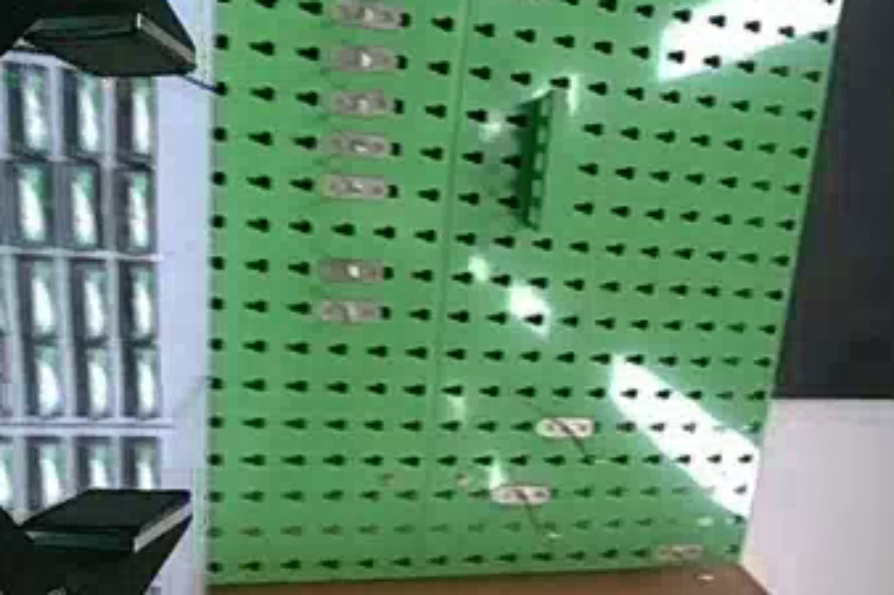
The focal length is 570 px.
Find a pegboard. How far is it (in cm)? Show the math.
Location: (517, 133)
Endpoints: (215, 272), (789, 272)
Span in the image = 789 - 215 = 574 px
Real span: about 75.9 cm
Distance = focal length * real span / span in the image = 570 * 75.9 / 574 = 75.4 cm
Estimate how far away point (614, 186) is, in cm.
73.5
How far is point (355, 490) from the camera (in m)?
0.750
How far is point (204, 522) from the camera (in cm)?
71.1
